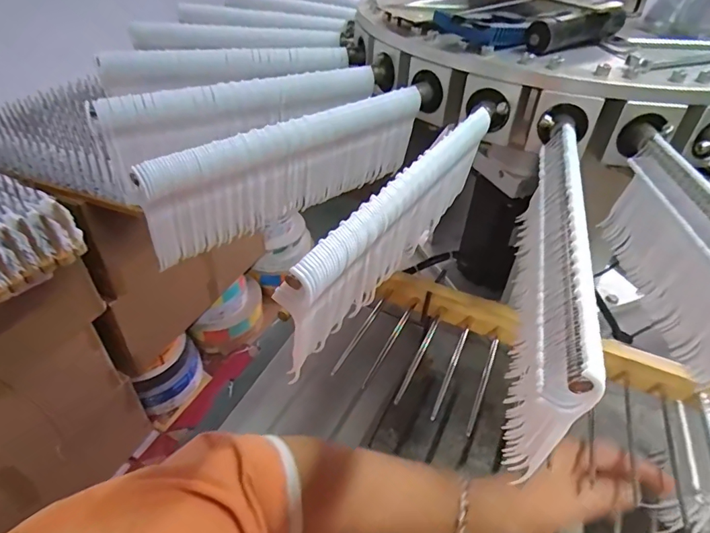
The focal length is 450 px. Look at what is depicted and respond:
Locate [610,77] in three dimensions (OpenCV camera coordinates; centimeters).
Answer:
(17.1, -12.7, 30.3)

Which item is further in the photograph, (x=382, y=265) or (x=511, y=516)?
(x=511, y=516)

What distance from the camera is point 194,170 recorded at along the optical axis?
0.798ft

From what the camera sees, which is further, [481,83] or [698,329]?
[481,83]

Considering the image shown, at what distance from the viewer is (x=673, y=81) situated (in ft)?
0.988

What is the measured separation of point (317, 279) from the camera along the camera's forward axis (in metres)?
0.184

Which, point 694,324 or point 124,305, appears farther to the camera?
point 124,305

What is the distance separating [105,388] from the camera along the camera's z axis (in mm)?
1280

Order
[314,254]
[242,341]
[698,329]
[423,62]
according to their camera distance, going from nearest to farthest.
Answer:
[314,254] → [698,329] → [423,62] → [242,341]

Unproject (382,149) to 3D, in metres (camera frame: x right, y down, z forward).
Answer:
(0.021, -0.091, 0.351)

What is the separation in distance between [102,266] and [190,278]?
0.406 metres

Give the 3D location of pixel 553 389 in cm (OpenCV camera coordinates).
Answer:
(6.9, 4.3, 15.8)

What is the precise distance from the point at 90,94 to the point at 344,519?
4.017 ft

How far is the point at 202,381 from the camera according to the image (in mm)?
1599

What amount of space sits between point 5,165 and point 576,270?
127.3cm

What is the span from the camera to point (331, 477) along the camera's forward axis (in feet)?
1.114

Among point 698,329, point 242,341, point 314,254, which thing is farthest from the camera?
point 242,341

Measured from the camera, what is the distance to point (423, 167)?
9.94 inches

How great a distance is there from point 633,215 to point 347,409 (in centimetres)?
32.5

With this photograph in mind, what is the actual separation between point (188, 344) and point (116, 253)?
1.672 ft

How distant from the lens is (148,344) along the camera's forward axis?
4.541 feet

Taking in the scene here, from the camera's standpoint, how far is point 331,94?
0.367 meters

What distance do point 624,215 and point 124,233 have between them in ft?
3.894
